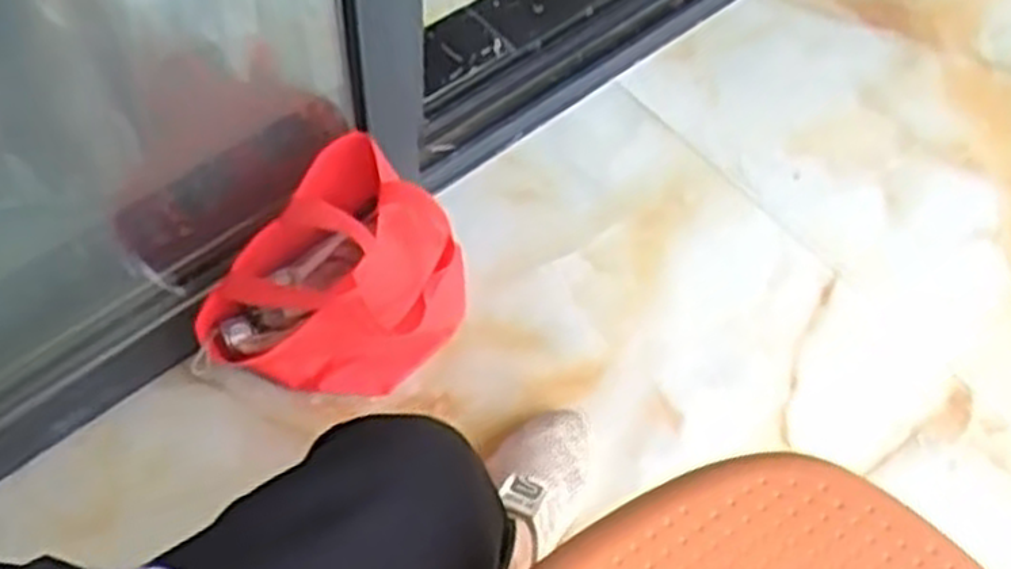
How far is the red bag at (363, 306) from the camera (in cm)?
89.1
